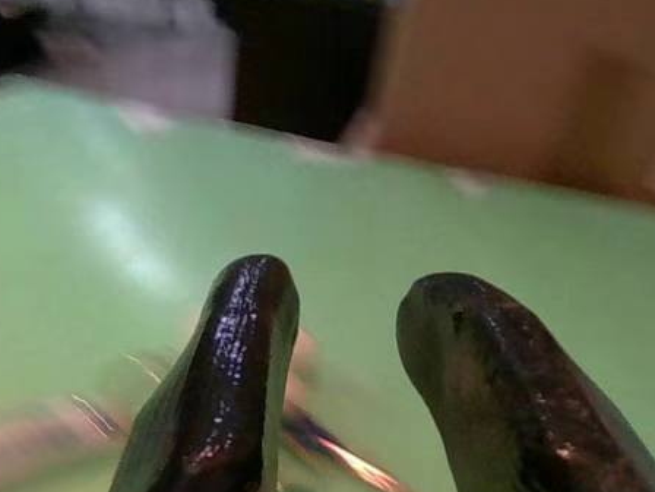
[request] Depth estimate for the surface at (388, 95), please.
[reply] 0.503 metres
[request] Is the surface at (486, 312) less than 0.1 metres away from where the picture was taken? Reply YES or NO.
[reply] YES
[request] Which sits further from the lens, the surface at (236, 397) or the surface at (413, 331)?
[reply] the surface at (413, 331)
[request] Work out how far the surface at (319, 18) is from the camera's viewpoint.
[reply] 0.847 metres
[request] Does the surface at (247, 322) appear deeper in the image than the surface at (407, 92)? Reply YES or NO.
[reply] NO
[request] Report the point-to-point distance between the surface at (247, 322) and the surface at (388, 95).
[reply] 0.453 metres
